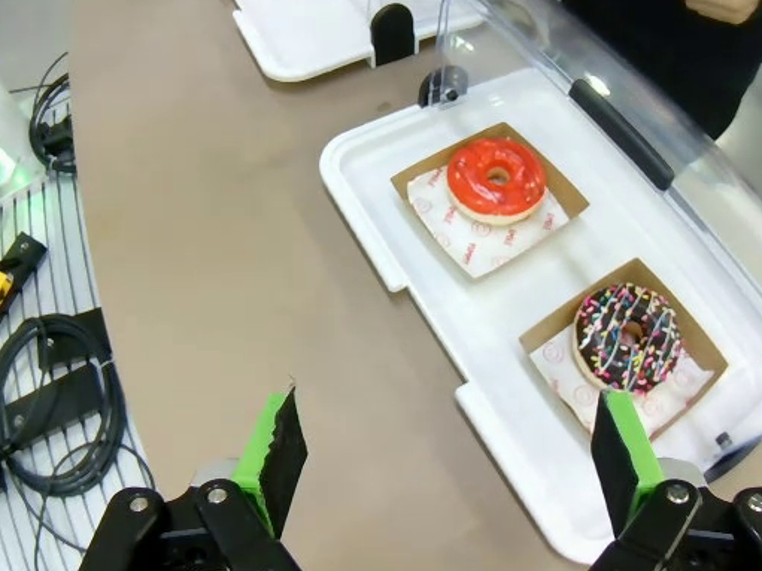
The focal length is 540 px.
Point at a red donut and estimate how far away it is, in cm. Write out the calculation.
Position in the image: (497, 175)
Edges: (448, 182), (545, 182)
Apparent size = 545 - 448 = 97 px
Physical size ≈ 9.1 cm
Distance from the camera = focal length * physical size / apparent size = 540 * 9.1 / 97 = 50.7 cm
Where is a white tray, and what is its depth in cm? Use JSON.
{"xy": [522, 422], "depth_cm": 41.0}
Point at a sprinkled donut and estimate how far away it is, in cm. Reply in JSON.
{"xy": [630, 343], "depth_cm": 41.5}
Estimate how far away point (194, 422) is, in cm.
40.2
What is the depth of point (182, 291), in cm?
46.1
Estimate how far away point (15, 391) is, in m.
0.526
